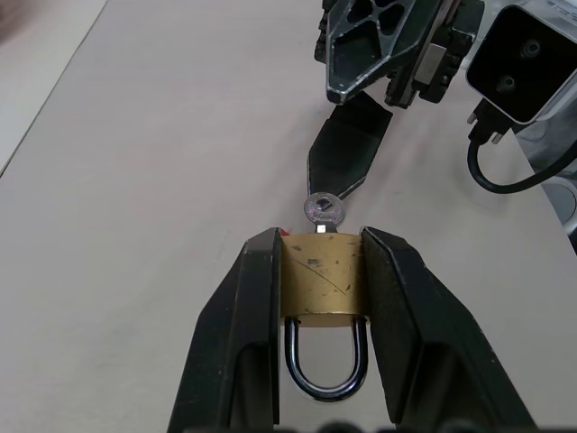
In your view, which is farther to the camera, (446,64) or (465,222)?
(465,222)

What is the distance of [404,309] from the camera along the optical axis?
0.211 feet

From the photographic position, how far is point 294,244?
3.68 inches

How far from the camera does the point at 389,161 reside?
0.774 feet

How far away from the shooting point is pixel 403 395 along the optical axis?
66 mm

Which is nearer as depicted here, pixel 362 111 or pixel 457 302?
pixel 457 302

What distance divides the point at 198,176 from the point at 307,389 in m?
0.186

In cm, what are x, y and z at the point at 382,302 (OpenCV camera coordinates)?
(2.0, 1.9, 7.7)

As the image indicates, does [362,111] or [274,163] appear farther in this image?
[274,163]

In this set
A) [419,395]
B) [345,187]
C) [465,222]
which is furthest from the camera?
[465,222]

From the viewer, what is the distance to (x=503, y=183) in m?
0.220

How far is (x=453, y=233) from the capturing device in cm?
20.4

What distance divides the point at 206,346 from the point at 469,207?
19.7 centimetres

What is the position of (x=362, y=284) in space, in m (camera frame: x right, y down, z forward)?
(0.019, 0.017, 0.090)

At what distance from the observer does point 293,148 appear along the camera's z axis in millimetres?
247

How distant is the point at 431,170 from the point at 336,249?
0.163 metres

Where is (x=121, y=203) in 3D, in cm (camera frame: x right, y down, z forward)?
(-11.1, -0.9, 23.6)

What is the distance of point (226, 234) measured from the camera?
0.215 meters

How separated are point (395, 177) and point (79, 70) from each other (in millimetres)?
300

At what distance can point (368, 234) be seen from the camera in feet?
0.303

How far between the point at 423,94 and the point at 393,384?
13.3 centimetres

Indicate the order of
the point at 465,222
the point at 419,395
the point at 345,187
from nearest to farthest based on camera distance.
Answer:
the point at 419,395 < the point at 345,187 < the point at 465,222

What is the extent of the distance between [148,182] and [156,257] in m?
0.061
